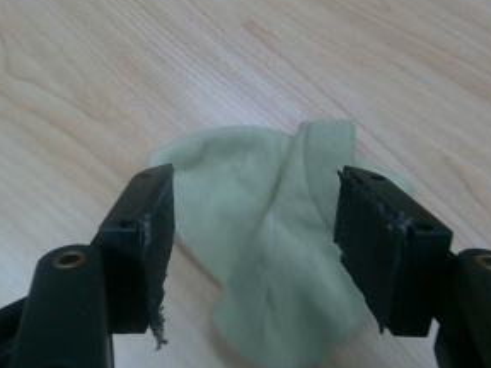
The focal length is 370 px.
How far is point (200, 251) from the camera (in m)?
0.153
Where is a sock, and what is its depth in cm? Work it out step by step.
Location: (259, 264)
Opposite edges: (260, 128), (346, 336)
Size in pixels = √((346 - 260)² + (336 - 128)²) = 225 px
Real size ≈ 8.9 cm
Distance = focal length · real size / size in pixels = 370 · 8.9 / 225 = 14.6 cm
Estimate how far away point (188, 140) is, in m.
0.161
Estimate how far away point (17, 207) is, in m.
0.165
